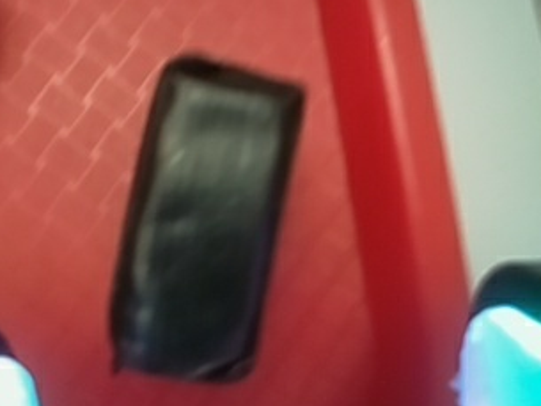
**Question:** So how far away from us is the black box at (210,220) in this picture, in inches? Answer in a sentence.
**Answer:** It's 3.3 in away.

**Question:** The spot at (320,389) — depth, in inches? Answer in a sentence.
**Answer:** The camera is 5.0 in from the spot at (320,389).

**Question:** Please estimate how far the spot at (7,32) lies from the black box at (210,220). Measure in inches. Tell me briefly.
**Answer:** About 2.7 in.

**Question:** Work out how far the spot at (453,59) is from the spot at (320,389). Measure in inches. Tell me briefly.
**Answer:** Estimated: 3.1 in.

